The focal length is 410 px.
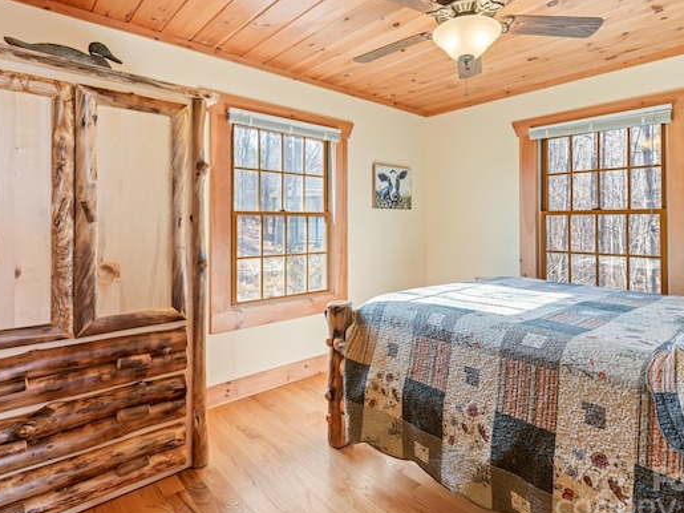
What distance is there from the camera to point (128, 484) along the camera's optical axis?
200 cm

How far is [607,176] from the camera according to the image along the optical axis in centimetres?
323

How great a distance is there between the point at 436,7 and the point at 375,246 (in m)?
2.43

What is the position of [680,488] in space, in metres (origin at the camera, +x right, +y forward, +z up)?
(0.94, 1.08, -0.64)

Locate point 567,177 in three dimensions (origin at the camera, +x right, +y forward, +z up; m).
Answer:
(1.95, 3.46, 0.68)

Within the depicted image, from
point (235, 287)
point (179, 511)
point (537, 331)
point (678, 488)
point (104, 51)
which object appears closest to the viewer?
point (678, 488)

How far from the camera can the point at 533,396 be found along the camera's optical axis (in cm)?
143

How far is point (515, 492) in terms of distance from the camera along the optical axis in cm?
144

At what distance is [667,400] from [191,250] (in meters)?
2.05

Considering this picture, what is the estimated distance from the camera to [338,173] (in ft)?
12.1

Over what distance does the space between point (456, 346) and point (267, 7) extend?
208cm

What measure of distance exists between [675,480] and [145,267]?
2187 millimetres

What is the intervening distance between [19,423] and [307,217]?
232 cm

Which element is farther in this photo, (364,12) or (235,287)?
(235,287)

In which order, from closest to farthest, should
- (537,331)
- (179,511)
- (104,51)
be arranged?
(537,331) → (179,511) → (104,51)

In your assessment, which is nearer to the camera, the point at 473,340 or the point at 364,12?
the point at 473,340

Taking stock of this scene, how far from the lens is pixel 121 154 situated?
1975mm

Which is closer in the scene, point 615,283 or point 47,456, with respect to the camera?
point 47,456

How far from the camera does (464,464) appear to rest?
1.61 meters

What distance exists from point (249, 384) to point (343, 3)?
2.63 m

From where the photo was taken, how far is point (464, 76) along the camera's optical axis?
2159mm

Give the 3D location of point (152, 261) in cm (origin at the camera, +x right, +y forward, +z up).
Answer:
(-92, 207, -2)

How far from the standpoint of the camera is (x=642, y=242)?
121 inches
